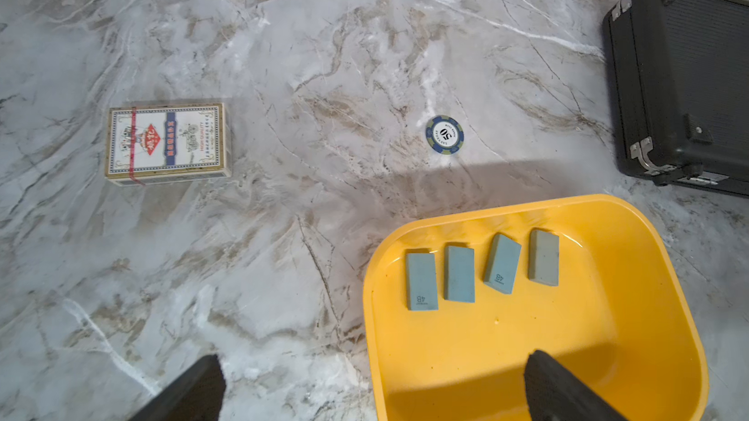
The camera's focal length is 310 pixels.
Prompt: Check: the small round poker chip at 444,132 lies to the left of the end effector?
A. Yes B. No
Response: B

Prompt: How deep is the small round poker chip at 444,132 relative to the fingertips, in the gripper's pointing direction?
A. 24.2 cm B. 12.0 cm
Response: A

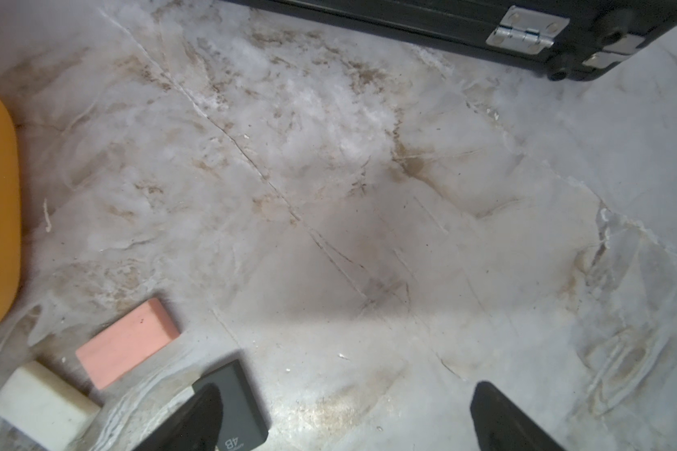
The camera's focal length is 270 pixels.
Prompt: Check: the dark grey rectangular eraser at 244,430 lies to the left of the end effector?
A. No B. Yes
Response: B

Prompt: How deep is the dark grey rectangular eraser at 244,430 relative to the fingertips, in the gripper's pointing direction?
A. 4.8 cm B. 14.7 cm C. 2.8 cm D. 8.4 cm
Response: C

